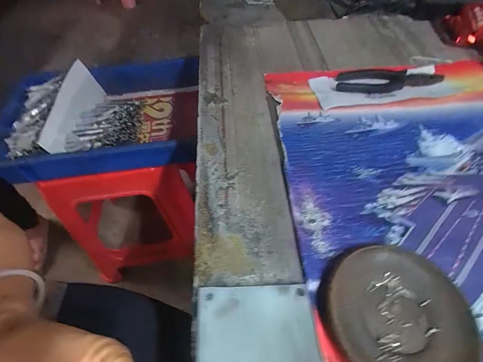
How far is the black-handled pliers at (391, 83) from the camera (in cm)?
41.3
